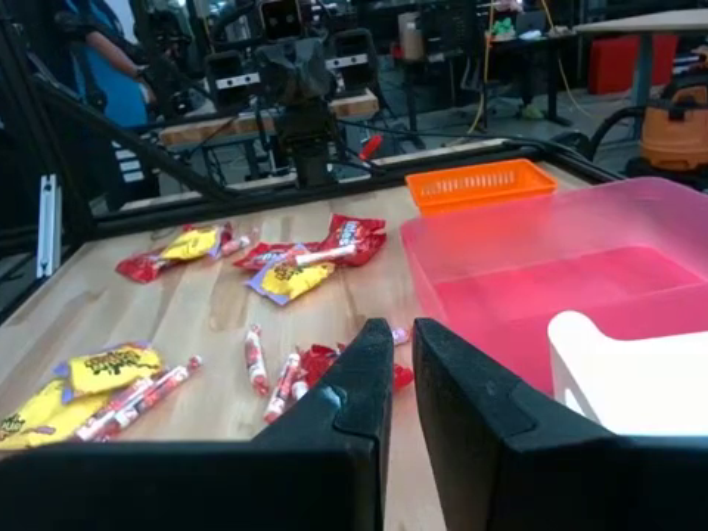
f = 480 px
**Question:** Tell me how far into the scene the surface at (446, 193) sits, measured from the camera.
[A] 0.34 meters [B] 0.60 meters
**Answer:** B

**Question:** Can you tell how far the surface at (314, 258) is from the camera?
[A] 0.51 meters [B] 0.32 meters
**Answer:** A

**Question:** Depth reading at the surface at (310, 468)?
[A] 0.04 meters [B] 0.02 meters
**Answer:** A

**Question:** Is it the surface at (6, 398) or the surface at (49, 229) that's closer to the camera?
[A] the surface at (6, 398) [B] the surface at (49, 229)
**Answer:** A

